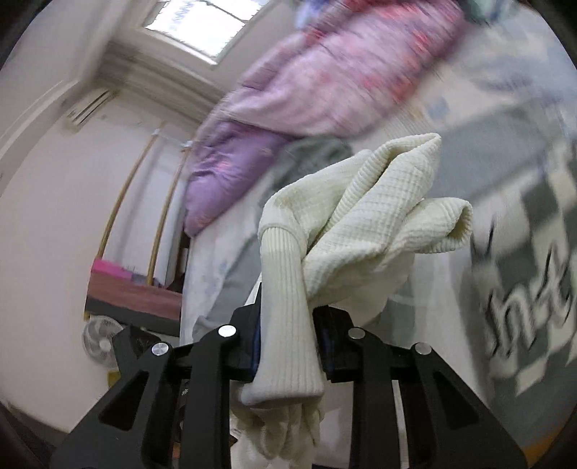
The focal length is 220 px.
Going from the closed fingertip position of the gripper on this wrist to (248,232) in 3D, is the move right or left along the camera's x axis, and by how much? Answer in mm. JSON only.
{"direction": "left", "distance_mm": 123}

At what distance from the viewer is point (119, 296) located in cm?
123.3

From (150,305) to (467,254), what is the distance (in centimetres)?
174.9

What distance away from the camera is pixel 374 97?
15.59 inches

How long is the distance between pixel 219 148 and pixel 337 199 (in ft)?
3.295

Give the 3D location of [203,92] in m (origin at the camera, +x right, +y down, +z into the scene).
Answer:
(-1.087, -1.878, 2.304)

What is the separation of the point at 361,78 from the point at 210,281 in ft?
2.681

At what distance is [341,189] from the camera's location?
138 mm

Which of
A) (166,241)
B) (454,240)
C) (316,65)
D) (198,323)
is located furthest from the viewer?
(166,241)

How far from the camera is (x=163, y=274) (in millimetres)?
1815

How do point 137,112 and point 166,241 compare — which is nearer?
point 166,241

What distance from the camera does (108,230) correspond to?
1380 millimetres

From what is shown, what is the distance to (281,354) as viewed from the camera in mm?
68

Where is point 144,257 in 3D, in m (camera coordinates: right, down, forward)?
(-1.321, 0.196, 1.741)

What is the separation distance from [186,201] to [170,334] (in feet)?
3.316

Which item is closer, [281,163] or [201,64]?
[281,163]

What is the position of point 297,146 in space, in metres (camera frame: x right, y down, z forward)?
(0.030, -0.248, 0.583)

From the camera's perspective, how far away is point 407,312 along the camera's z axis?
0.277 m

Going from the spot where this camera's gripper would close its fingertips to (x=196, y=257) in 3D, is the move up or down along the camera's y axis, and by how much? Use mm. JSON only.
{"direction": "down", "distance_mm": 67}

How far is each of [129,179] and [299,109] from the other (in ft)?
6.117

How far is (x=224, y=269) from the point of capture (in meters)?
0.738

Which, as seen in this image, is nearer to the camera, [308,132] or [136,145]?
[308,132]

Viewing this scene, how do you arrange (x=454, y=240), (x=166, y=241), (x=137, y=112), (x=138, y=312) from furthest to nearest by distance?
1. (x=137, y=112)
2. (x=166, y=241)
3. (x=138, y=312)
4. (x=454, y=240)

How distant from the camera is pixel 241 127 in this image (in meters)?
0.793

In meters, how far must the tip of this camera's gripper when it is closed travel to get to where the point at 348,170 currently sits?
0.090

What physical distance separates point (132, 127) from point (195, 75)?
3.541ft

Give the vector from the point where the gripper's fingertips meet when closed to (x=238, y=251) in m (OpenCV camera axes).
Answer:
(-0.158, 0.013, 0.575)
